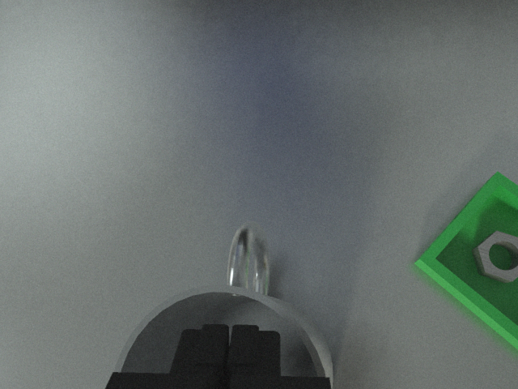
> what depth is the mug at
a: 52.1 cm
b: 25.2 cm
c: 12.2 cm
b
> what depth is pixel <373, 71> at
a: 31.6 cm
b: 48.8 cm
a
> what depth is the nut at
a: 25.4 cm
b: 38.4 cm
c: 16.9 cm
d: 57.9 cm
a
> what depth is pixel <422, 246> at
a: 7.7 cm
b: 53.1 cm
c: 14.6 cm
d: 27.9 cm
d
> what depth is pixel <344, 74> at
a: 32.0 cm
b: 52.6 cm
a
